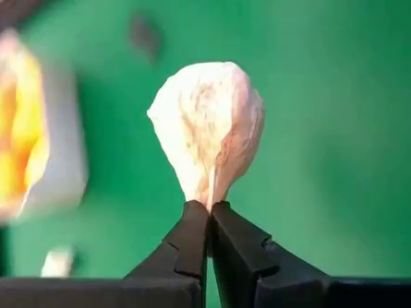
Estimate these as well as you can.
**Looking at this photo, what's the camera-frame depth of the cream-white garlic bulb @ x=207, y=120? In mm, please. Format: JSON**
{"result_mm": 106}

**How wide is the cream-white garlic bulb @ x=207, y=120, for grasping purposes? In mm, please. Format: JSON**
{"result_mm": 41}

